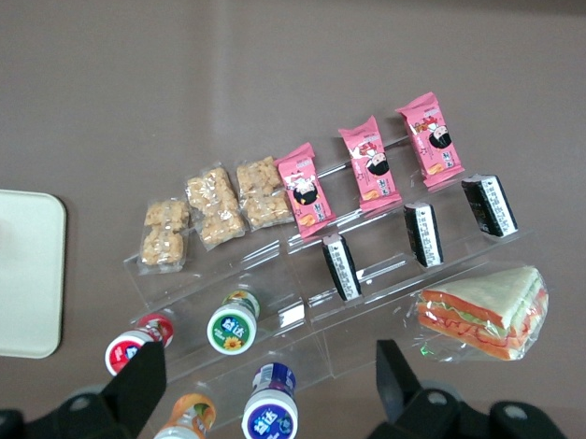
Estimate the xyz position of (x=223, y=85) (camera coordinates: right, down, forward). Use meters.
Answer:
(-0.107, -0.209, 0.559)

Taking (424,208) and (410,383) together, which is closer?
(410,383)

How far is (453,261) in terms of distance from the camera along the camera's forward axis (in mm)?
562

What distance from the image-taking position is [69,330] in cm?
58.9

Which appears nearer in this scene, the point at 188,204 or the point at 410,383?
the point at 410,383

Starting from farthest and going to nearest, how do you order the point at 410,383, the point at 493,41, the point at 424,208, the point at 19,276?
1. the point at 19,276
2. the point at 493,41
3. the point at 424,208
4. the point at 410,383

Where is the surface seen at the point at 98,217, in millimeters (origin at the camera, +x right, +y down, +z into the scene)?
(-311, -4, 577)

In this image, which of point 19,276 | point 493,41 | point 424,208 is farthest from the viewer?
point 19,276

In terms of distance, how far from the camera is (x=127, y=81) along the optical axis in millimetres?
562

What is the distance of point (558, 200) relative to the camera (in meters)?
0.56

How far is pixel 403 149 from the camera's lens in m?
0.56

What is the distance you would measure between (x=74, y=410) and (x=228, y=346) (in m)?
0.33

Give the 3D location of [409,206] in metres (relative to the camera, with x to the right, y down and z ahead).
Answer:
(0.146, -0.016, 0.448)

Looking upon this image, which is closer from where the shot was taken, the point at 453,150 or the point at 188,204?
the point at 453,150

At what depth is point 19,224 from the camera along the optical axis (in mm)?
577

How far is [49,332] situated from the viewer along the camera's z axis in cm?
58.6

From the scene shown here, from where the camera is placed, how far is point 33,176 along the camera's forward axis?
1.883 ft

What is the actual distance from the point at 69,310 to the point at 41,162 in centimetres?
24.2

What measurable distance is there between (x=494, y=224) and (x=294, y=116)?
1.051 feet

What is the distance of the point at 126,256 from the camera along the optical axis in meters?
0.58

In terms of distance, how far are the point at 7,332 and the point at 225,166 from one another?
1.473 ft

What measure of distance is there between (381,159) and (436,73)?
0.18 meters

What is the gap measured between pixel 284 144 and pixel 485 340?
37.9 centimetres
